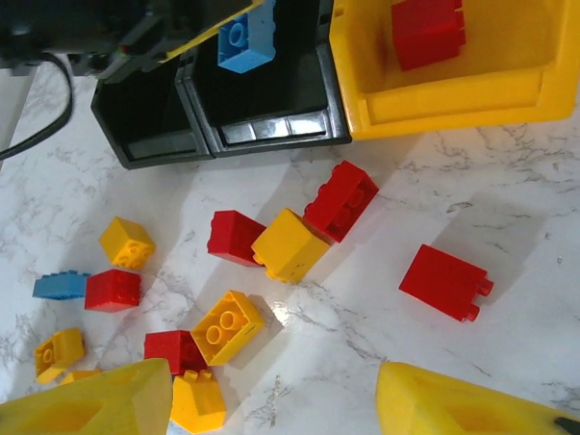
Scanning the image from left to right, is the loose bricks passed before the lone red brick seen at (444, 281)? Yes
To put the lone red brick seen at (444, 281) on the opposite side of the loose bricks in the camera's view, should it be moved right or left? Left
